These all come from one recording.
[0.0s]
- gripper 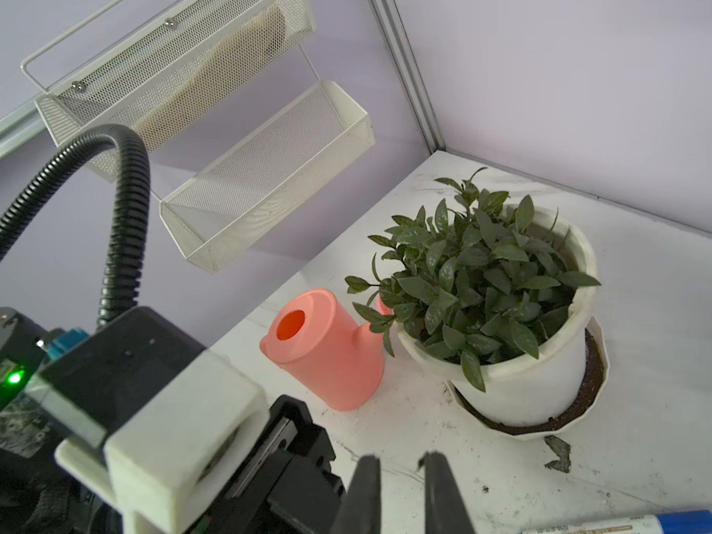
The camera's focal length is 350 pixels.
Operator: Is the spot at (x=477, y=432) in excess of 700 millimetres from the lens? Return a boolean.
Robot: False
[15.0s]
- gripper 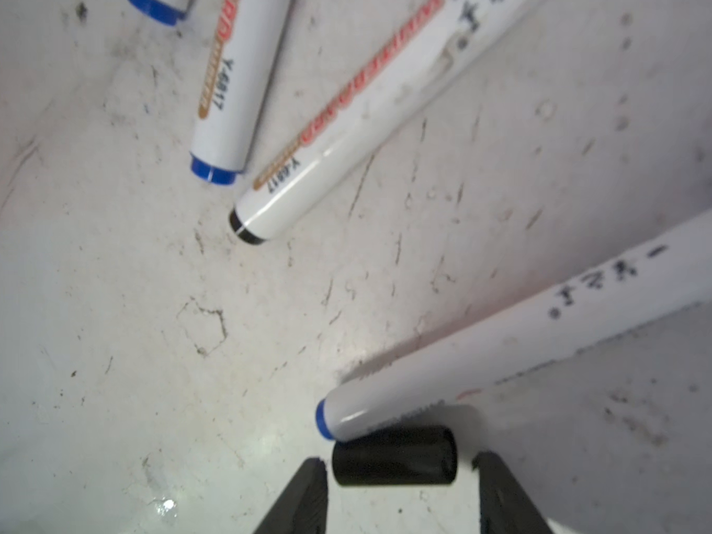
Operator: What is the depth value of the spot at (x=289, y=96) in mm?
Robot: 99 millimetres.
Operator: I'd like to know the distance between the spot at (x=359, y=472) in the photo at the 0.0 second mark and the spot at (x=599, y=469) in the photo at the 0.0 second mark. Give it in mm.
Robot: 299 millimetres.
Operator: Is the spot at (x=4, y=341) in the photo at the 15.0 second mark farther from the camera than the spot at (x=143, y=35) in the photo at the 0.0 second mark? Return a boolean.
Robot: False
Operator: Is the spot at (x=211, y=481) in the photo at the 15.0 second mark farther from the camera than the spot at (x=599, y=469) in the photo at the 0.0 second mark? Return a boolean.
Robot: False
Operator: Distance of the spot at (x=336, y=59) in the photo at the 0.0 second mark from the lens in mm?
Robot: 634 millimetres.
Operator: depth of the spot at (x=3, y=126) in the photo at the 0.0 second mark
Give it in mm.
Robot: 503 millimetres.
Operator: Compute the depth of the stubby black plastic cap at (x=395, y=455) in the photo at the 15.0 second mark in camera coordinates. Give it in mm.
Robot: 93 millimetres.
